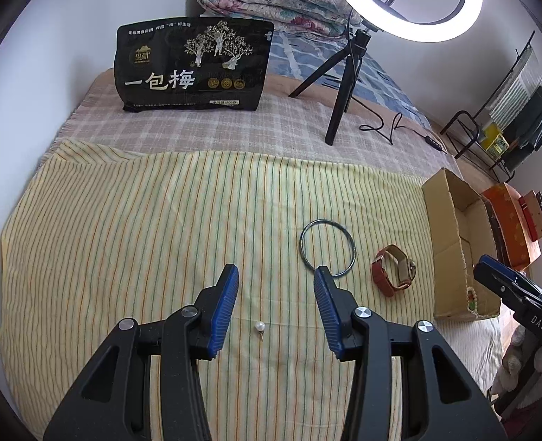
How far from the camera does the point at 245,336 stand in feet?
0.57

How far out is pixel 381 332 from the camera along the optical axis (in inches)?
2.44

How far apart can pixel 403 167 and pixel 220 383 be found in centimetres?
44.0

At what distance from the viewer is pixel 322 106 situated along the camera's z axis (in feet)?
1.22

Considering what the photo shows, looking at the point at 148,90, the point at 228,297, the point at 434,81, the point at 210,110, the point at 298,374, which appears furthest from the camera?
the point at 434,81

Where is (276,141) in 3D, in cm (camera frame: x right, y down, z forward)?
(0.8, -11.2, 29.4)

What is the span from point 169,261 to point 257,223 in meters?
0.10

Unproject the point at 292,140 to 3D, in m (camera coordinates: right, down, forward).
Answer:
(0.031, -0.116, 0.302)

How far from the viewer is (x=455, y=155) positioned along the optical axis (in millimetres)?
1285

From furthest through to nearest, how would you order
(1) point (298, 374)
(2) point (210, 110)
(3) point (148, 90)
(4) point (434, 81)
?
1. (4) point (434, 81)
2. (2) point (210, 110)
3. (3) point (148, 90)
4. (1) point (298, 374)

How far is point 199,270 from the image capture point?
190mm

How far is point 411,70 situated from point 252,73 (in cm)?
174.5

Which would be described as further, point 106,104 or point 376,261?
point 106,104

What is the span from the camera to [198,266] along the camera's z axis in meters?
0.19

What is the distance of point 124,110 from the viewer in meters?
0.26

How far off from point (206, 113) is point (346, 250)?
27.6 cm

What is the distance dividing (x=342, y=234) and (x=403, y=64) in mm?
1767

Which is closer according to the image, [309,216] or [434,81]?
[309,216]

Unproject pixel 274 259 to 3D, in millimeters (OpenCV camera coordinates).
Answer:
(4, 38, 214)

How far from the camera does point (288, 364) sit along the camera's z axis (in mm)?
169

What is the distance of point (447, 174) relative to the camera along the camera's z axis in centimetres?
29.4

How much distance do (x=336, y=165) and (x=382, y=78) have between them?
79.7 cm

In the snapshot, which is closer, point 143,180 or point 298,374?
point 298,374
